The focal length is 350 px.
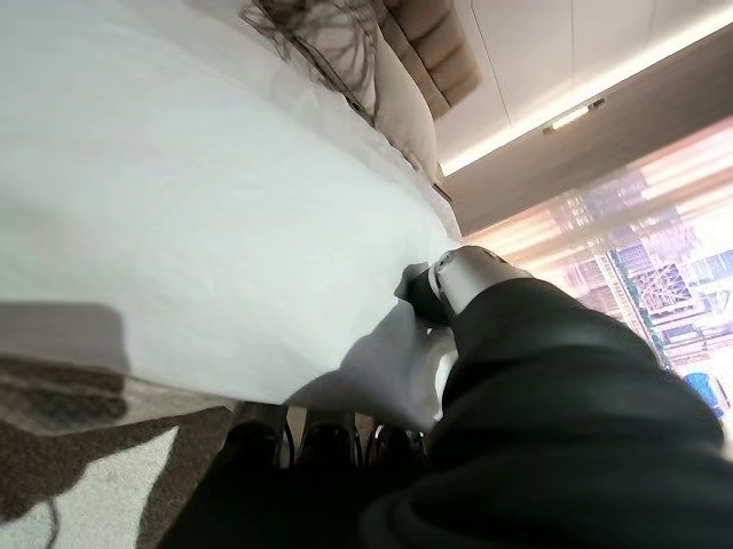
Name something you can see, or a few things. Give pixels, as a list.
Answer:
- cloth (395, 365)

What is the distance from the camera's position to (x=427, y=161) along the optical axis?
1570 millimetres
